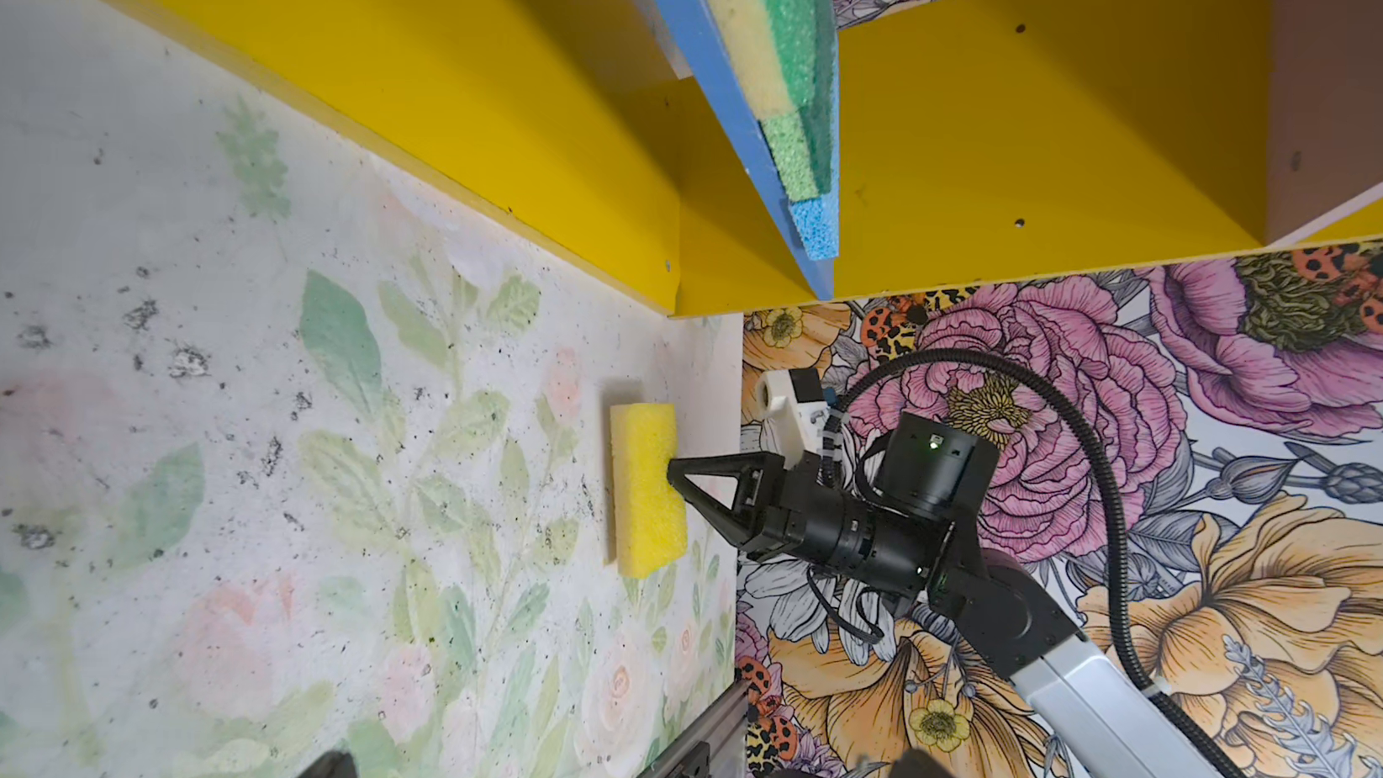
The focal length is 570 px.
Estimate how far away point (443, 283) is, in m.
0.266
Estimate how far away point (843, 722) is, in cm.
77.0
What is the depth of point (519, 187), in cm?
29.9
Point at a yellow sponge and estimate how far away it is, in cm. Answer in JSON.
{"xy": [650, 512], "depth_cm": 43.9}
